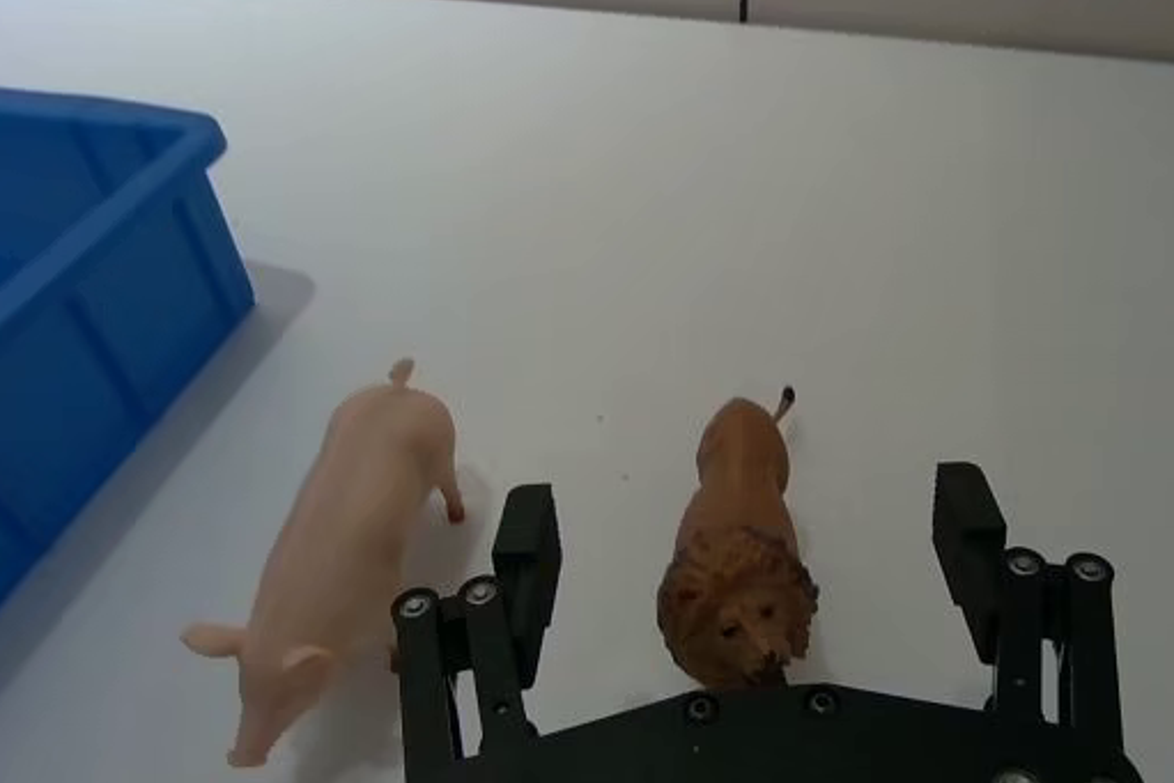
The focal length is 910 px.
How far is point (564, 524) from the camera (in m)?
0.257
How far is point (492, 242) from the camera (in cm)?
35.4
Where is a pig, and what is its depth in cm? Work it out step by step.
Position in the image: (334, 568)
Opposite edges: (242, 707), (445, 409)
Size in the image = sqrt((445 - 242)**2 + (707 - 409)**2) = 361 px
Physical size ~ 7.8 cm
Distance from the camera = focal length * physical size / size in the image = 910 * 7.8 / 361 = 19.7 cm
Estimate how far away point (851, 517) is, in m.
0.259
